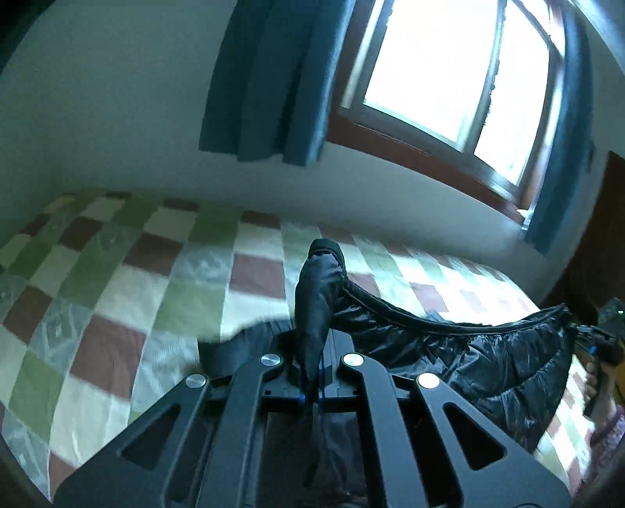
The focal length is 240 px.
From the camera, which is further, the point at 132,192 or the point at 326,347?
the point at 132,192

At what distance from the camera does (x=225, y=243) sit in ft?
1.53

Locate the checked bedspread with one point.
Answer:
(116, 296)

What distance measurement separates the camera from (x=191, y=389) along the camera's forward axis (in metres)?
0.06

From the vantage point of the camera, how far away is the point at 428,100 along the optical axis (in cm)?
63.1

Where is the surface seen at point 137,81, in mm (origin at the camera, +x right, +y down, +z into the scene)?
(-417, -416, 355)

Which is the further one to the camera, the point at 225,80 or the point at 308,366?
the point at 225,80

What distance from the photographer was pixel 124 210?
1.418ft

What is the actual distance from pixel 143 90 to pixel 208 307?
0.54 m

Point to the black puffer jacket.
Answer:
[488,363]

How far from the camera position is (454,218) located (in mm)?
771

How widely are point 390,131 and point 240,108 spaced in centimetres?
44.9

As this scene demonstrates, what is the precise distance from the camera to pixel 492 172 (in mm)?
801

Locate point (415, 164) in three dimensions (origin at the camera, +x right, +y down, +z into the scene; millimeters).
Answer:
(313, -271, 649)

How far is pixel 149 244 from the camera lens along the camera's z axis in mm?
383

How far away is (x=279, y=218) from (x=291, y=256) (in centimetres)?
15.9

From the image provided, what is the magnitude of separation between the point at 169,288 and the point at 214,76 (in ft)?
1.27

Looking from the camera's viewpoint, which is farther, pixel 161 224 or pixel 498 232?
pixel 498 232

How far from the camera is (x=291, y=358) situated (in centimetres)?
8.6
